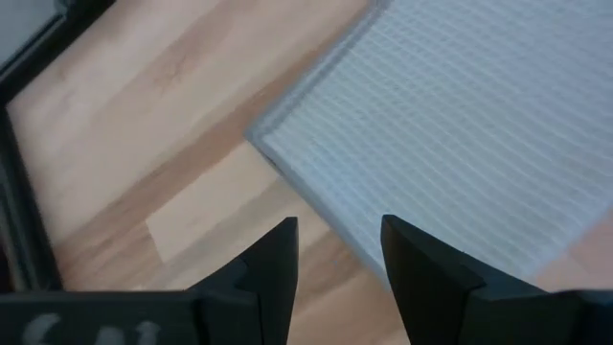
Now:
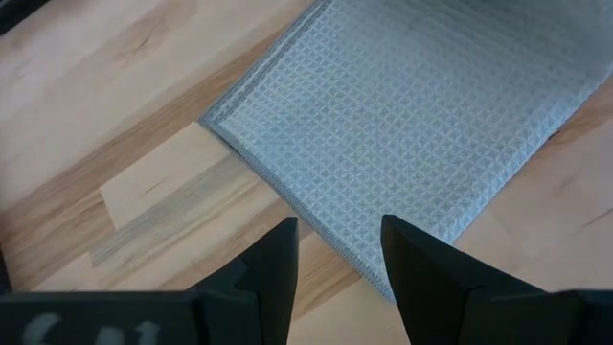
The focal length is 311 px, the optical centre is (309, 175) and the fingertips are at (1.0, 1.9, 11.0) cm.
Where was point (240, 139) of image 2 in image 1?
[287, 159]
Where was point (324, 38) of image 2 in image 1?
[380, 48]
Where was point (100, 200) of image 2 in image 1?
[146, 233]
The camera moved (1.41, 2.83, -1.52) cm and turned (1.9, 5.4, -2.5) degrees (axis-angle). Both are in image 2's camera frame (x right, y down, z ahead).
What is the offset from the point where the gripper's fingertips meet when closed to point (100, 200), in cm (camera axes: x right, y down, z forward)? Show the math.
Match in image 1: (146, 233)
Lens distortion: small
Without the rotation = (146, 233) rotated by (-1.9, -5.4, 2.5) degrees = (102, 239)
Disparity in y = 239 - 200 = 39 px
Pixels from centre = 239 - 175 = 64 px
Depth = (focal length * move down - pixels from centre * move ahead) / disparity = (311 * 2.83 - 64 * (-1.52)) / 39 = (880.13 - (-97.28)) / 39 = 977.41 / 39 = 25.1 cm
Right of the camera: about -17.1 cm
Down from the camera: about 2.0 cm
Offset = (right, down, depth) - fingertips = (-17.1, 2.0, 25.1) - (1.0, 1.9, 11.0) = (-18.1, 0.1, 14.1) cm
Would the fingertips close on that exact spot? no
